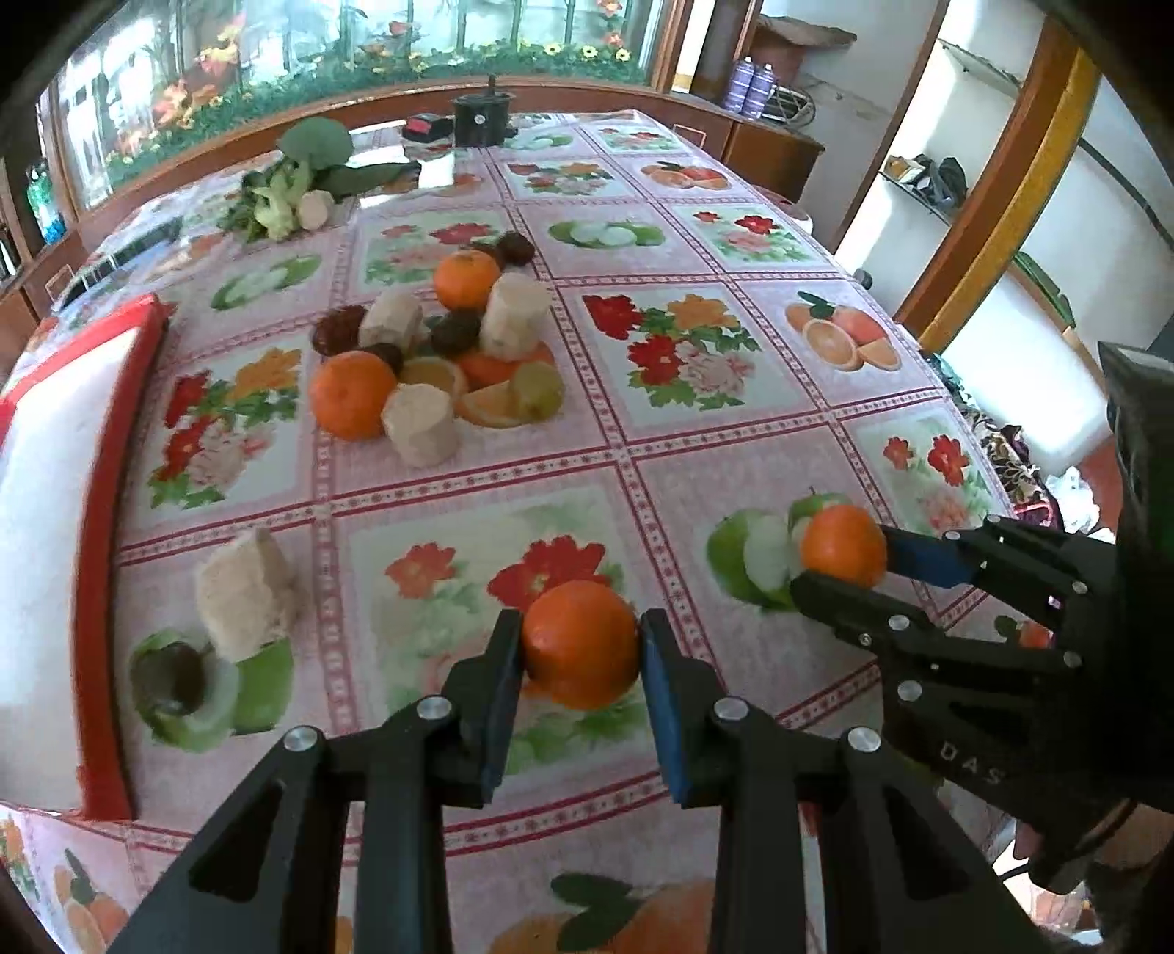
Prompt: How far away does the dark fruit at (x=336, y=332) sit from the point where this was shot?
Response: 7.0 inches.

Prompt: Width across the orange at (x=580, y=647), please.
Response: 1.1 inches.

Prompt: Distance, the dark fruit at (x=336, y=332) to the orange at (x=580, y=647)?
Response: 7.0 inches.

